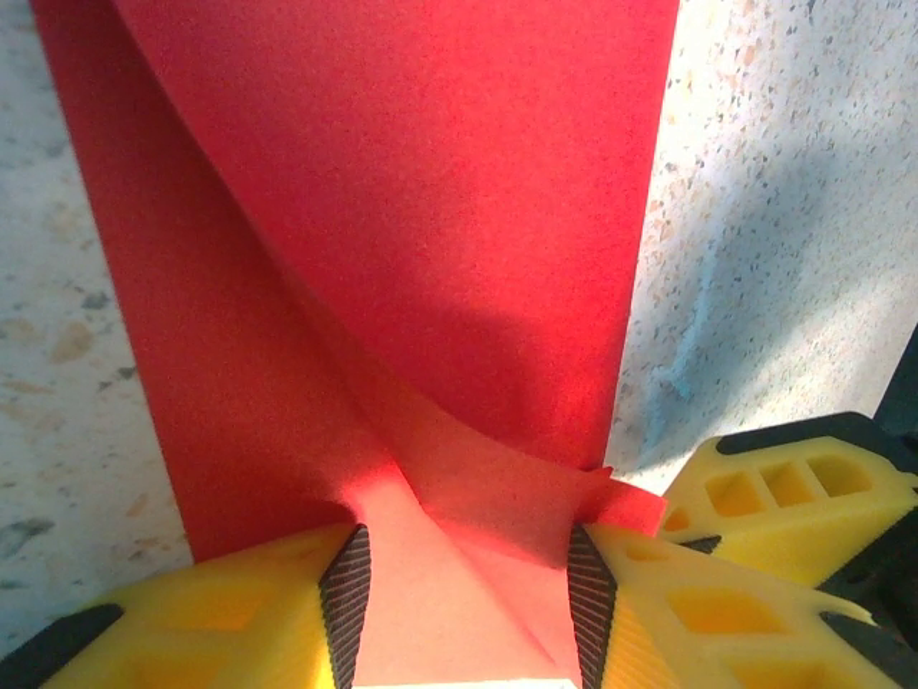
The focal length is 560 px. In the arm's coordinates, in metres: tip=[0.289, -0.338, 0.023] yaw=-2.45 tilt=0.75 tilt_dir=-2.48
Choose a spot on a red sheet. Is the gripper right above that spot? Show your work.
Red sheet: at (429, 216)
Where the gripper would land: (437, 524)
Error right in the image ≈ 0.004 m
Error up in the image ≈ 0.053 m
Image right, in the arm's axes = (cos(yaw), sin(yaw)) = (cos(-2.45), sin(-2.45)) = (-0.770, -0.638)
Image up, in the arm's axes = (-sin(yaw), cos(yaw)) = (0.638, -0.770)
Move = error right × image right + error up × image up = 0.004 × (-0.770, -0.638) + 0.053 × (0.638, -0.770) = (0.031, -0.043) m
Target = tip + move = (0.289, -0.338) + (0.031, -0.043) = (0.320, -0.381) m
Length of the move = √(0.031² + (-0.043)²) = 0.053 m
Lined up (within 0.02 m)? 0.053 ≥ 0.02, so no
